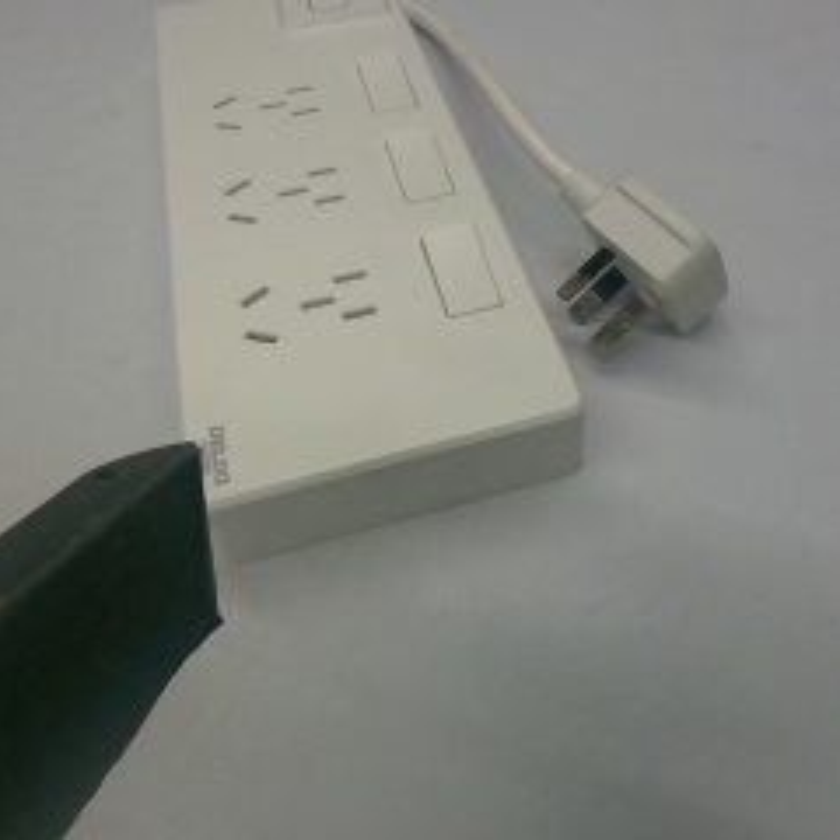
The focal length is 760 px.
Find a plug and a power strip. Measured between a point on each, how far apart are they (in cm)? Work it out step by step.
Plug: at (652, 264), depth ~ 18.2 cm
Power strip: at (379, 393), depth ~ 16.8 cm
Gap in the image plane ~ 7.0 cm
Depth gap = 18.2 - 16.8 = 1.4 cm
Total distance = sqrt(gap in the image plane**2 + depth gap**2) = sqrt(7.0**2 + 1.4**2) = 7.1 cm
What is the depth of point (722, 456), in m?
0.185
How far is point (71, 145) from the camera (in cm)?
26.4
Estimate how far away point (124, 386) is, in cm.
20.1
